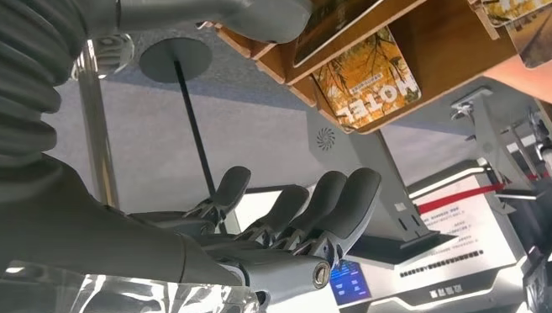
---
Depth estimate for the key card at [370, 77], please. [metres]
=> 0.20 m.
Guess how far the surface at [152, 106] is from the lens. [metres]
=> 1.70 m.
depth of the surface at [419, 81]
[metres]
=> 0.19 m.
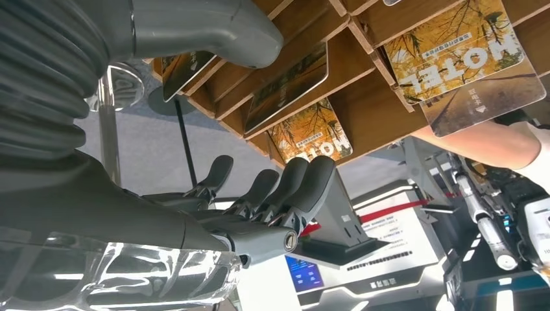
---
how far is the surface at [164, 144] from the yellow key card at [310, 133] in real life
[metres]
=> 1.74 m.
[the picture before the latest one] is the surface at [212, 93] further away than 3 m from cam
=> No.
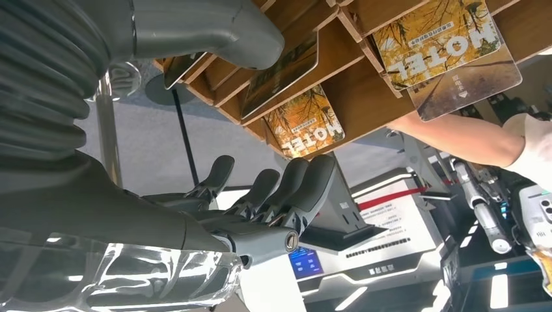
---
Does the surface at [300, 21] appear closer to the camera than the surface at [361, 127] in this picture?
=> Yes.
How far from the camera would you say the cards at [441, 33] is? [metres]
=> 0.15 m.
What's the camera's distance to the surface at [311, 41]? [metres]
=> 0.14 m.
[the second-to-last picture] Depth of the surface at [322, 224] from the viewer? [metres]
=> 1.27 m.
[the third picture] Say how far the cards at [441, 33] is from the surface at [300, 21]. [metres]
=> 0.07 m.
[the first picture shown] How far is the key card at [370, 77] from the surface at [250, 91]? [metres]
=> 1.63 m.
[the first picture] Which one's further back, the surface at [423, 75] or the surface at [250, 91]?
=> The surface at [250, 91].
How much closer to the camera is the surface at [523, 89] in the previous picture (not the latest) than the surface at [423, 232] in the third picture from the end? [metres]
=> 1.07 m.
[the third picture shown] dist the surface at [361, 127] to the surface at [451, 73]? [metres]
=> 0.06 m.
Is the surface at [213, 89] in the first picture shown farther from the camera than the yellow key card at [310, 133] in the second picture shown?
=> Yes.
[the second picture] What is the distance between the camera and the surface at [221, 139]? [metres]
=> 1.92 m.
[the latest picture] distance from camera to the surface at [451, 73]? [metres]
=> 0.16 m.
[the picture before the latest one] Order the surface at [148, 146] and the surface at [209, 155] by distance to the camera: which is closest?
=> The surface at [148, 146].
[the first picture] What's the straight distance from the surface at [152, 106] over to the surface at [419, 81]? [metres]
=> 1.64 m.
